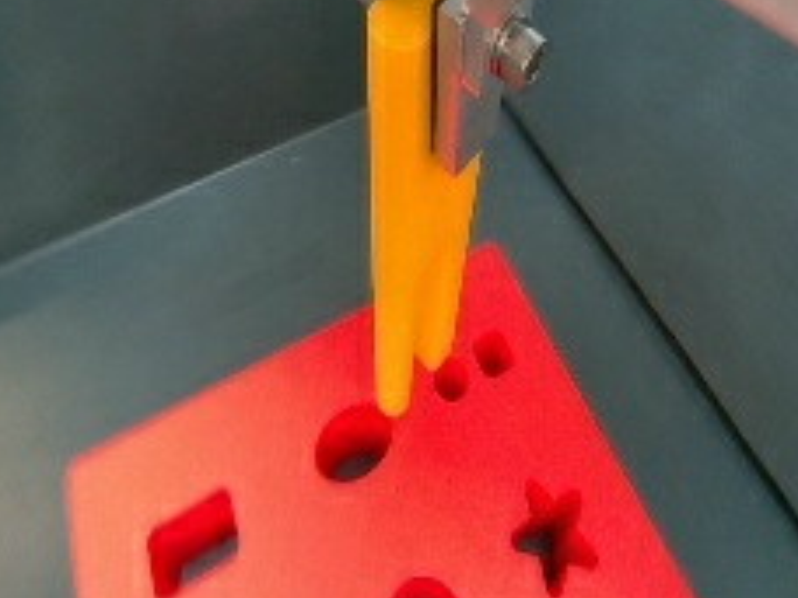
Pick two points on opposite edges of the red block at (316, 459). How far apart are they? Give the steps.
Real size ~ 24.6 cm
Endpoints: (78, 459), (614, 459)
Size in the image = 614 - 78 = 536 px
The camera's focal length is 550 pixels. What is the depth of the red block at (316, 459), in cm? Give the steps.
Depth = focal length * real size / size in the image = 550 * 24.6 / 536 = 25.2 cm
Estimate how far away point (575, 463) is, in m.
0.26
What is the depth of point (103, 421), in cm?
30.3
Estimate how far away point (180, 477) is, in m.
0.24
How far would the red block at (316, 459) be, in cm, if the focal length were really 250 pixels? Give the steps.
Depth = focal length * real size / size in the image = 250 * 24.6 / 536 = 11.5 cm
